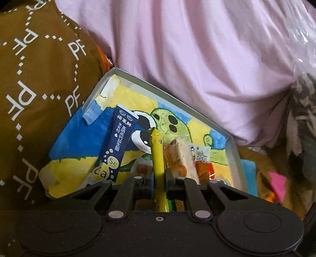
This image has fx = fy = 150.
1. Say how much deeper point column 127, row 44 sits than point column 225, row 193. (in cm) Return JSON.
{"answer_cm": 15.5}
2. Find the distance between the yellow snack packet at column 157, row 158 and the camera. (in cm) Return JSON.
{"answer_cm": 13.5}
3. Need depth of point column 144, row 19 from the camera. (in cm) Return JSON.
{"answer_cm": 22.1}
